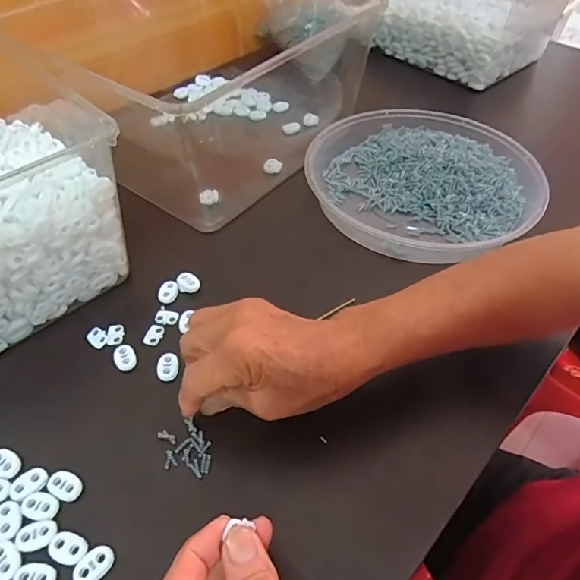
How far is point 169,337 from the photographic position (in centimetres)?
37.1

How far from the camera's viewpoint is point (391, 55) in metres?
0.72

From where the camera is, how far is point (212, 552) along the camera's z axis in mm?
222

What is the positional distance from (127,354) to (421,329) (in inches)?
8.68

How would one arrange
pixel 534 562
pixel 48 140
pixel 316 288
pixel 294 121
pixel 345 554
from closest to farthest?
pixel 345 554
pixel 534 562
pixel 48 140
pixel 316 288
pixel 294 121

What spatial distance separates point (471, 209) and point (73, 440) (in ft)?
1.33

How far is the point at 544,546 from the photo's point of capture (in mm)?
305

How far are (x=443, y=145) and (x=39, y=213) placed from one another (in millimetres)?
399

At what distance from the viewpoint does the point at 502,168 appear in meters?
0.49

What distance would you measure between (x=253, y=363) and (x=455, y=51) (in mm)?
591

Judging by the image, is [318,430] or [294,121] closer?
[318,430]

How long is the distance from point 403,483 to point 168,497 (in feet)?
0.50

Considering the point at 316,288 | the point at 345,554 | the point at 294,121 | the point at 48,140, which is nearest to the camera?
the point at 345,554

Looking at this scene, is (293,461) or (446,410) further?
(446,410)

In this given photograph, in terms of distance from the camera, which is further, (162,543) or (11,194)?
(11,194)

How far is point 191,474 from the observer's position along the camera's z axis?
0.30 m

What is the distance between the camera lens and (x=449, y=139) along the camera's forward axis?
0.51 m

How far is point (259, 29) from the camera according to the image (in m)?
0.73

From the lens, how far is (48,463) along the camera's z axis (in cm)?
30.1

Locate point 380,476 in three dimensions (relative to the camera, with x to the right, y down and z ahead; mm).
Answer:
(59, 122, 300)

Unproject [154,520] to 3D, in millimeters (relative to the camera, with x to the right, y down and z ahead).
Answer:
(-83, 142, 282)

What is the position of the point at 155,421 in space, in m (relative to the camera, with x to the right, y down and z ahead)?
(-0.095, 0.093, 0.323)

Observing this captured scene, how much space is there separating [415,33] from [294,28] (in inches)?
6.90
